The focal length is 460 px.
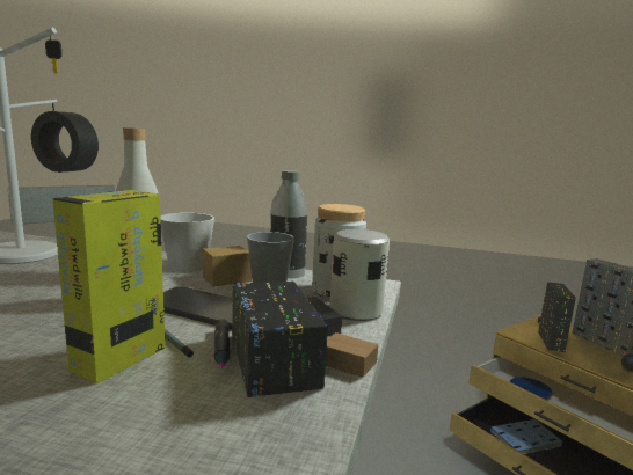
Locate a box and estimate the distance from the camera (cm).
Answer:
[277, 338], 40.9 cm

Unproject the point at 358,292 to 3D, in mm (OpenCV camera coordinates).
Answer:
(55, 71, 588)

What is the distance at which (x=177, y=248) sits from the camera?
752 millimetres

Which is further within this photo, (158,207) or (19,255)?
(19,255)

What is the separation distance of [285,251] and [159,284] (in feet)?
0.747

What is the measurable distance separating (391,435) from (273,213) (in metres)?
1.362

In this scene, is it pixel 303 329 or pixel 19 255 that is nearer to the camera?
pixel 303 329

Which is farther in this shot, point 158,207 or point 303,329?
point 158,207

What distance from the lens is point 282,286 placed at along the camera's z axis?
0.521 meters

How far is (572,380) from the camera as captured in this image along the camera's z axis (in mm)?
1483

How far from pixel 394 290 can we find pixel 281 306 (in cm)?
31.4

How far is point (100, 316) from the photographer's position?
41.7cm

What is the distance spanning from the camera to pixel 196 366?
1.524 feet

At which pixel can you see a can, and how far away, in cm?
(358, 273), 58.3 cm

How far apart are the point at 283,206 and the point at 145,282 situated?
0.314 m

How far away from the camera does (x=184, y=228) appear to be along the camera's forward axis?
74.0cm

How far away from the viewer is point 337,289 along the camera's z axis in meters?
0.601

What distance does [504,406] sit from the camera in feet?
6.030

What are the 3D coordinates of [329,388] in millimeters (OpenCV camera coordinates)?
(13, 146, 436)

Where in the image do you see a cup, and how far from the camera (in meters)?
(186, 239), 0.746 meters
